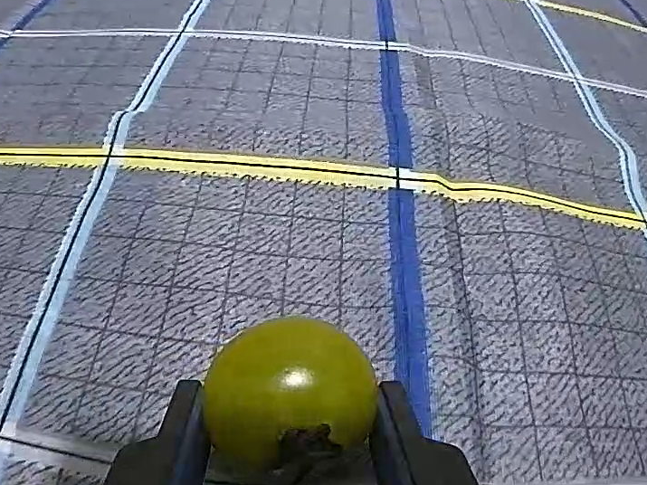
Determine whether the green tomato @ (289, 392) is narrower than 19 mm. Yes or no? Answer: No
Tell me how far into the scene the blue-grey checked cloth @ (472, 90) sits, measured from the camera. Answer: 23.6 cm.
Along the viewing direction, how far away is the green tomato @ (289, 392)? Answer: It's about 9.9 cm away.
